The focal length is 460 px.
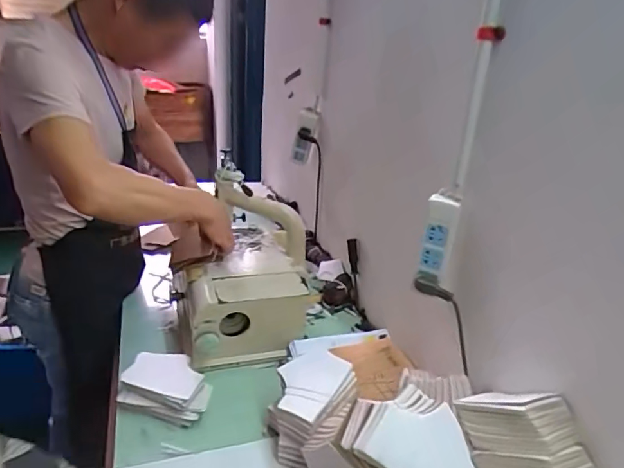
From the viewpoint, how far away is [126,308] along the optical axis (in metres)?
1.013

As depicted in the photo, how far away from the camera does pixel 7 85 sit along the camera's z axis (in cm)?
71.0

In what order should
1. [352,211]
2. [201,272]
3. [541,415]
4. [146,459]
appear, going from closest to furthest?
[541,415], [146,459], [201,272], [352,211]

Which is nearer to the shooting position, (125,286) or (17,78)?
(17,78)

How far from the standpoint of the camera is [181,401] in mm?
744

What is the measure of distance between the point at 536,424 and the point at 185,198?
0.616 metres

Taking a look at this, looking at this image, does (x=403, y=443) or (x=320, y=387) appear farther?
(x=320, y=387)

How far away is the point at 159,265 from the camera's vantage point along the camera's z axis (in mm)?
1247

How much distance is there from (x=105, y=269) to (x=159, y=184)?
30.6cm

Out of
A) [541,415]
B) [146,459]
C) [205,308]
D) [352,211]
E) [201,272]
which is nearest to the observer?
[541,415]

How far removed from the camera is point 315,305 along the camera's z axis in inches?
42.96

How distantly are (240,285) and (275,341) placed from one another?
0.129 metres

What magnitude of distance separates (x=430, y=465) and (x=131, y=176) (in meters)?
0.586

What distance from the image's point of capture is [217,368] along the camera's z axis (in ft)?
2.845

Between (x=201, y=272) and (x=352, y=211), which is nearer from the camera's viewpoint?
(x=201, y=272)

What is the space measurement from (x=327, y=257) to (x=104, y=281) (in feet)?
1.843

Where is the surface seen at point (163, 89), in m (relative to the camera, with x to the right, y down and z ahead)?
(-0.874, -0.855, 2.696)

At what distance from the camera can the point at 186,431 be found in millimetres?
735

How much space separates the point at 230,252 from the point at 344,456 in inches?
19.46

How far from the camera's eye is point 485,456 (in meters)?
0.535

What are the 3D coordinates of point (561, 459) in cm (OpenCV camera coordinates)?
(27.7, 25.1, 50.8)

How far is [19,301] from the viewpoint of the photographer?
0.937 meters

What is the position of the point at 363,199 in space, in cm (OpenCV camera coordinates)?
(17.0, -11.4, 152.1)
